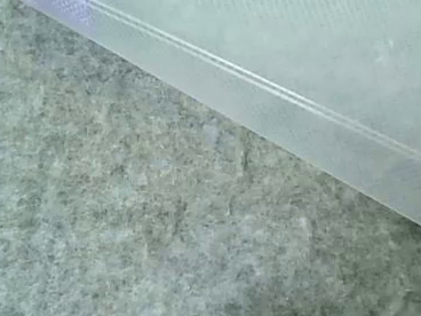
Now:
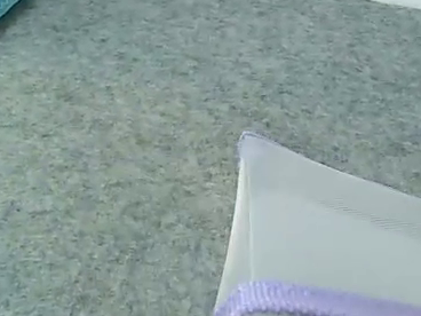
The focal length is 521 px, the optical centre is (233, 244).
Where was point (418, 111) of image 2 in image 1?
out of view
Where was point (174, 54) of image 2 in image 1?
out of view
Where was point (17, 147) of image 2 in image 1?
out of view
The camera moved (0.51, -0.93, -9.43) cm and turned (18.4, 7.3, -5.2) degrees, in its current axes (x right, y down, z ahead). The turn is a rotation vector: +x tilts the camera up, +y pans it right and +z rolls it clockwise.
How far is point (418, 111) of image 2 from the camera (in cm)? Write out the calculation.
Match in image 1: out of view, so can't triangulate
Depth by eye ≈ 30.0 cm
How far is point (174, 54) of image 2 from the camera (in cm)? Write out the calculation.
Match in image 1: out of view, so can't triangulate
Depth by eye ≈ 28.5 cm
